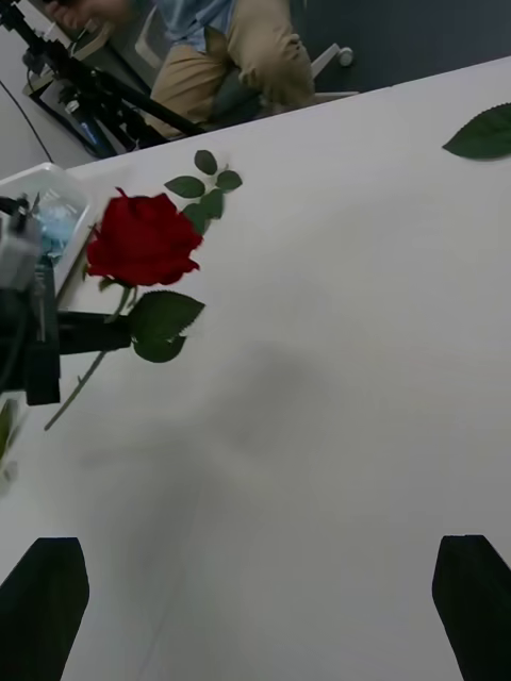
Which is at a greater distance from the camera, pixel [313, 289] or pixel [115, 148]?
The more distant is pixel [115, 148].
